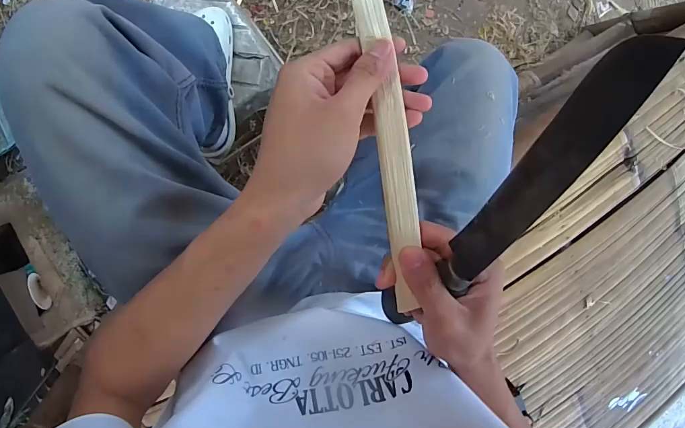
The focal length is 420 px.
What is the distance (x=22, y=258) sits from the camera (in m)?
1.051

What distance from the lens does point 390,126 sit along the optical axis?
0.851ft

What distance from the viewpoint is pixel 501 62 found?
0.472 m

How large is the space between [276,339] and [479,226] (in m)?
0.191

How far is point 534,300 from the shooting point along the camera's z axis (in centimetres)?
56.9

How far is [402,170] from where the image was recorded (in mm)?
263

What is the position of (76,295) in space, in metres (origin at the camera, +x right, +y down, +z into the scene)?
(-0.790, 0.260, 1.037)

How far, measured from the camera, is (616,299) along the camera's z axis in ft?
1.950

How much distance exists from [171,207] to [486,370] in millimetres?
269

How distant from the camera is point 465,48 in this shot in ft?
1.511

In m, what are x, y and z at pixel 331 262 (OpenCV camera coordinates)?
(-0.010, 0.046, 0.392)

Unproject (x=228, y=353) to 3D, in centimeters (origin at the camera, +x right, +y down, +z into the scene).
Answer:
(-8.7, 10.9, 30.1)

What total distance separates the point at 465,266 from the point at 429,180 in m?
0.182

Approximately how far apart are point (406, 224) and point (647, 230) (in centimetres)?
57.8

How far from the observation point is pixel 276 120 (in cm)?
23.2

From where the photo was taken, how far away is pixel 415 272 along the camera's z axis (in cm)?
26.2
